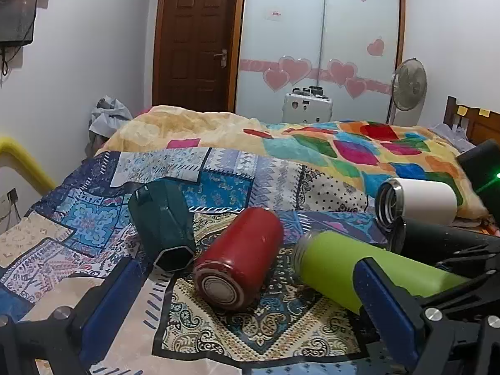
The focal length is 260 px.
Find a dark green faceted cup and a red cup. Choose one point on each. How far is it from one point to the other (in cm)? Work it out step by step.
Dark green faceted cup: pixel (162, 228), depth ≈ 24.4 cm
Red cup: pixel (241, 262), depth ≈ 20.3 cm
Gap in the image plane ≈ 8.3 cm
Depth gap = 24.4 - 20.3 = 4.1 cm
Total distance = √(gap in the image plane² + depth gap²) = √(8.3² + 4.1²) = 9.3 cm
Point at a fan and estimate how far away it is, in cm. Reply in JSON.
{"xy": [410, 79], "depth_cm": 149.6}
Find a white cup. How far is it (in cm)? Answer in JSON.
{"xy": [418, 202], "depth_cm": 31.1}
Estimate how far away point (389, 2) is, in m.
1.639
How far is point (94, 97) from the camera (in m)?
1.549
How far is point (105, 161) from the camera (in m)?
0.630
